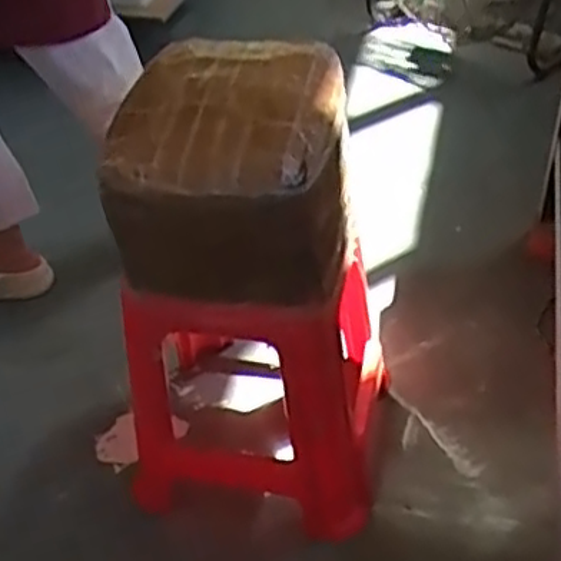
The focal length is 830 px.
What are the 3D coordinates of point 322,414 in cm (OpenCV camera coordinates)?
(5.9, 18.7, 115.4)

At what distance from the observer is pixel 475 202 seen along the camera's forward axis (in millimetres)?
1786

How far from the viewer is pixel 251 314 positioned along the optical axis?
1.006 meters

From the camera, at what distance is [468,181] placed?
187.2 centimetres

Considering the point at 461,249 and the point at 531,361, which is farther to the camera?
the point at 461,249

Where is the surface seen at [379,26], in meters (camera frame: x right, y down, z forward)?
(0.290, -0.741, 2.442)

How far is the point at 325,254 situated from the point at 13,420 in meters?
0.773

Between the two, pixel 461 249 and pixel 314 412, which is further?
pixel 461 249

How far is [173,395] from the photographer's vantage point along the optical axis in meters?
1.407

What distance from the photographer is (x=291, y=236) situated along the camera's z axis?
0.911m

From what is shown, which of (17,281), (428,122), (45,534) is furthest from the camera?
(428,122)

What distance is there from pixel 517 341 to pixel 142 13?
117.5cm

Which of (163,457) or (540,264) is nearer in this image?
(163,457)

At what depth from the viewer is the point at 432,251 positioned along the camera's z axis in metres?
1.708

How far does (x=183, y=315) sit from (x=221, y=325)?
0.160 feet

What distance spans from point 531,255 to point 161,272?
907mm

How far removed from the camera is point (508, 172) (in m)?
1.863

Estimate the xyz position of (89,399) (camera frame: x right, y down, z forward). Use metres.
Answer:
(-0.331, 0.207, 1.425)

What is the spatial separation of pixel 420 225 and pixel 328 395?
73.4 cm

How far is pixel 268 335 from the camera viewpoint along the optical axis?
1.037m

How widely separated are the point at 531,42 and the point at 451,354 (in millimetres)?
1110

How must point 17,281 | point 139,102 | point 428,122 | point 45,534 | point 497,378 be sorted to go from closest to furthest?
point 139,102 → point 45,534 → point 497,378 → point 17,281 → point 428,122

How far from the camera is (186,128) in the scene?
914mm
